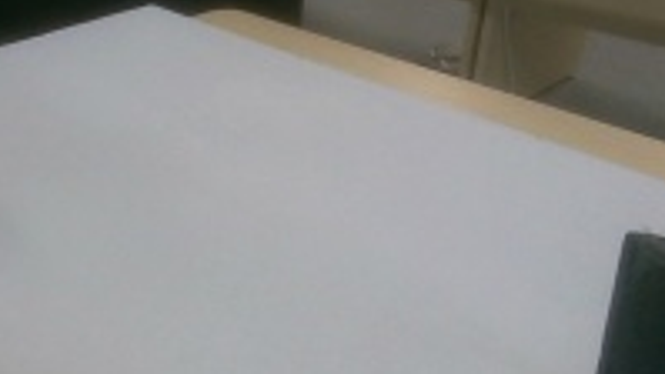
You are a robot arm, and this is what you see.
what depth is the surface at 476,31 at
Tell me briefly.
Around 192.1cm.

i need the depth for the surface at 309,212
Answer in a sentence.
I'd say 39.4cm.

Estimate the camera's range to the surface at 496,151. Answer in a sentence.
I'd estimate 46.5cm.

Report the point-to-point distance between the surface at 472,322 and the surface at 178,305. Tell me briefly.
Roughly 12.7cm.

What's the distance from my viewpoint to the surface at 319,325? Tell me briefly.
31.5cm, roughly.

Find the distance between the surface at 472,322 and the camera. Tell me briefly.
32.6cm, roughly.

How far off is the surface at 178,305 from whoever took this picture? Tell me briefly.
31.8cm or so.

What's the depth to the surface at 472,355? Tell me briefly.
Around 30.7cm.

